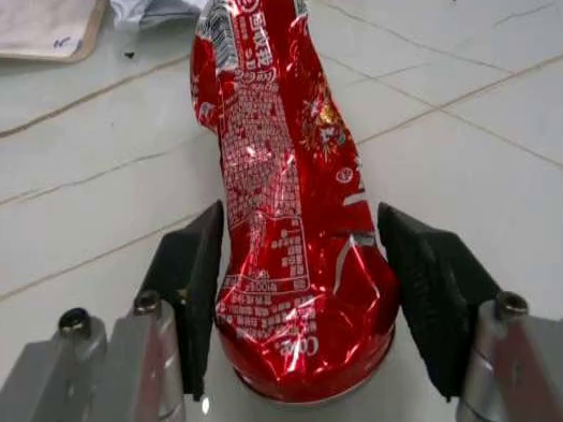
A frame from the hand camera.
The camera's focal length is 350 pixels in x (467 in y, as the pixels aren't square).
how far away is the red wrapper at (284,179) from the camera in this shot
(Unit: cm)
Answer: Depth: 11.7 cm.
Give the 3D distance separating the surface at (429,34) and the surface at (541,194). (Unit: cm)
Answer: Close to 10.1 cm.
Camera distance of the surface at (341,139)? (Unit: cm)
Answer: Its depth is about 12.4 cm.
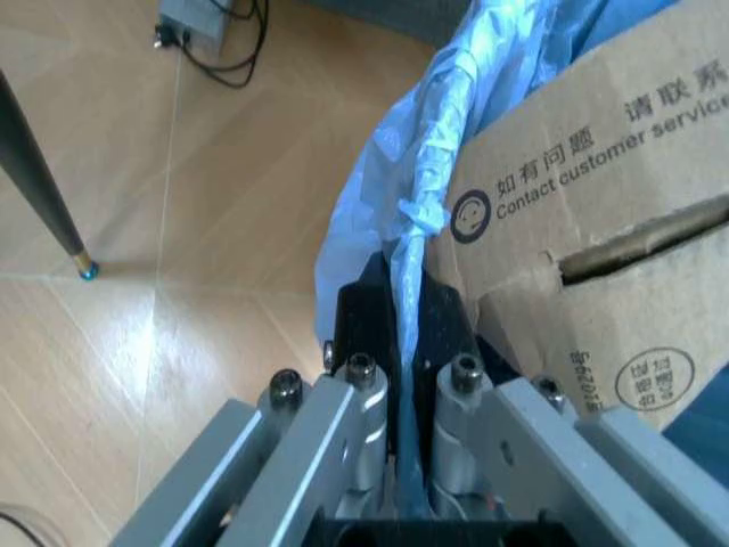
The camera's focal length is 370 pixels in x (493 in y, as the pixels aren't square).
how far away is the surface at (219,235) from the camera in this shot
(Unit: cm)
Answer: Depth: 82.6 cm.
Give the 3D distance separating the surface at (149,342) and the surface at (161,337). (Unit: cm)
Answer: Close to 2.1 cm.
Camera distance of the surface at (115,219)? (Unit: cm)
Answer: Its depth is about 76.8 cm.
